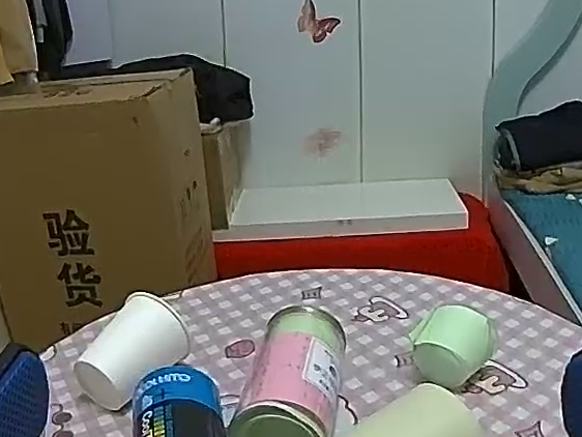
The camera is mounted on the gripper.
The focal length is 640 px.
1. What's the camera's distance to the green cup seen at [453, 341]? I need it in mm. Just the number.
477
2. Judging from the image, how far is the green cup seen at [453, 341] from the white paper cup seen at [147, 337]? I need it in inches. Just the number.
10
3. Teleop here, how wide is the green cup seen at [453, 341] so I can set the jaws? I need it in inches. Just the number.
3
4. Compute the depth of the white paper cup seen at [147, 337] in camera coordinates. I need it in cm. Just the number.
51
